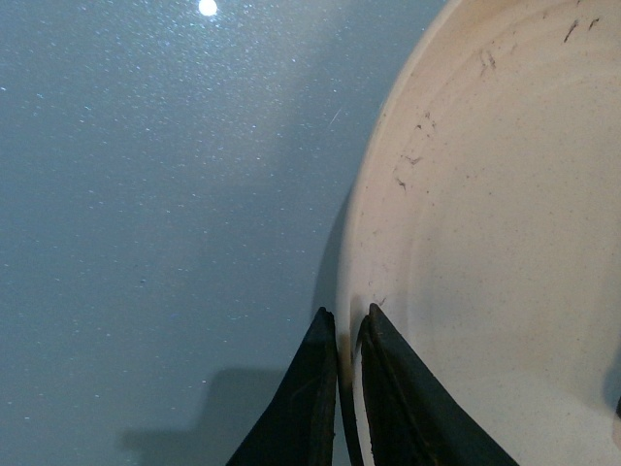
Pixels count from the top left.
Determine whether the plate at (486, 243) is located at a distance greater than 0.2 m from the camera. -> no
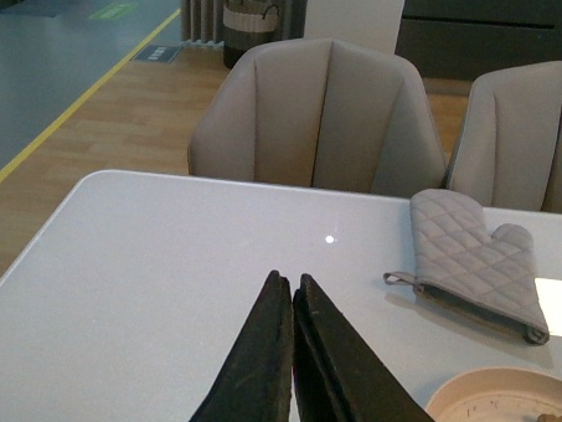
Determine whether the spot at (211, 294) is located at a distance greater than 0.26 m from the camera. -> yes
